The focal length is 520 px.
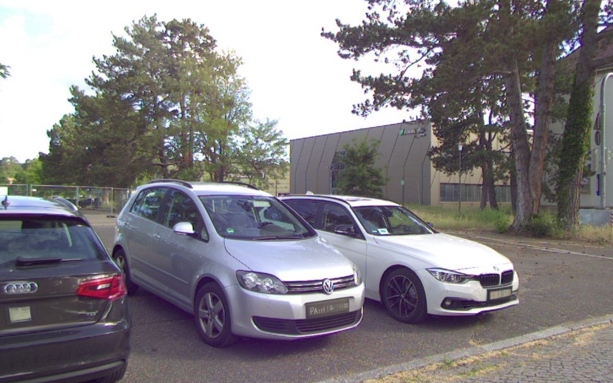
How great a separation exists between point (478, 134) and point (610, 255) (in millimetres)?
35642

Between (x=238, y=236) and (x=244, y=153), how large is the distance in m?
40.0

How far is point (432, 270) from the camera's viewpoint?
627 cm

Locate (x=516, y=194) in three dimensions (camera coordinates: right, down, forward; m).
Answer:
(7.72, 0.09, 19.90)

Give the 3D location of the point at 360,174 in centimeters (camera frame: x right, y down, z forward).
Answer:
(493, -155, 4925)

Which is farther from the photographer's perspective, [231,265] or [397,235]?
[397,235]

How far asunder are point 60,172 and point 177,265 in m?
78.3

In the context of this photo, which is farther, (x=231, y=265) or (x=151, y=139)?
(x=151, y=139)

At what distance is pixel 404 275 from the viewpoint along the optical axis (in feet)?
21.3

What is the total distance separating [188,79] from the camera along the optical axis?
45766mm

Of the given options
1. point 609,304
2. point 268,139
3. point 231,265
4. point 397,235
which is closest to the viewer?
point 231,265

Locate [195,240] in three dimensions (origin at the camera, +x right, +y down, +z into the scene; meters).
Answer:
(-1.20, 0.50, 5.53)

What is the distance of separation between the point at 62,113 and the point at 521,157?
67.4 m

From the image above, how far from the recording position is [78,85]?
149 feet

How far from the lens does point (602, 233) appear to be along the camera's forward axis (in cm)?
1747

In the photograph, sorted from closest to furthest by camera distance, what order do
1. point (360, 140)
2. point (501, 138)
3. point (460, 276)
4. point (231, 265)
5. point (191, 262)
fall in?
point (231, 265) → point (191, 262) → point (460, 276) → point (501, 138) → point (360, 140)

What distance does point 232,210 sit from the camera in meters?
7.03

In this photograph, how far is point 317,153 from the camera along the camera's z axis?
7465 centimetres

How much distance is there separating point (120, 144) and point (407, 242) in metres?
42.9

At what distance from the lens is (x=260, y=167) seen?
4651 cm

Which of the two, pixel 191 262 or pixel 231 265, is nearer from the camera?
pixel 231 265

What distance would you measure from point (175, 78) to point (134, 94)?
366 inches

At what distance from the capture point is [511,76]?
64.9ft
